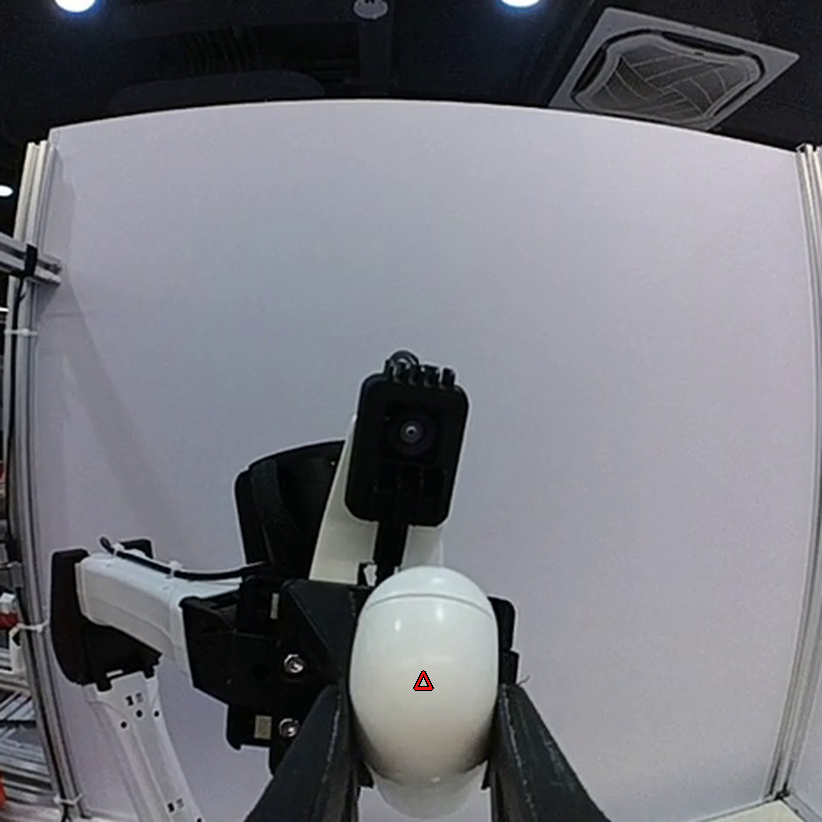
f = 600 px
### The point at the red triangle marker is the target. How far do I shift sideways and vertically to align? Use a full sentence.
In the wrist camera view, aligning the jaws with the point at the red triangle marker takes a move of 0.000m to the right and 0.019m up.

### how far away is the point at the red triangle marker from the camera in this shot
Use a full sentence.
The z-distance from the camera to the point at the red triangle marker is 0.079m.

